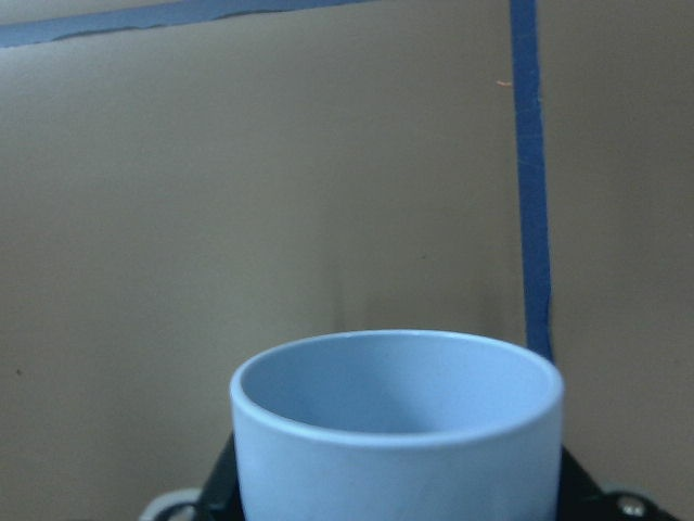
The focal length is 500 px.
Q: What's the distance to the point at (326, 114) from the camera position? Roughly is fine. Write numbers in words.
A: twenty centimetres
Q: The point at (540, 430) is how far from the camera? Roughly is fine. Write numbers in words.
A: twelve centimetres
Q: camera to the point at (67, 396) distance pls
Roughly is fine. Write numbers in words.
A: twenty-one centimetres
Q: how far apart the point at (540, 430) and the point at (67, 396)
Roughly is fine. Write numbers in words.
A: nineteen centimetres
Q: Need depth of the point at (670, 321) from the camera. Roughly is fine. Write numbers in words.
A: eighteen centimetres
